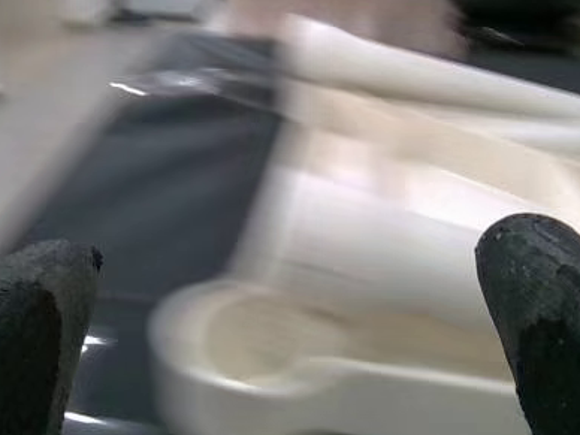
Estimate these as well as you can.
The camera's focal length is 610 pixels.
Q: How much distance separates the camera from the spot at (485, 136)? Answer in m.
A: 0.407 m
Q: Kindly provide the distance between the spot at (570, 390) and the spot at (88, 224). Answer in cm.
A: 27.9 cm
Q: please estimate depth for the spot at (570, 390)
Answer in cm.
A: 7.7 cm
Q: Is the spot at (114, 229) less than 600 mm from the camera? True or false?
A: true
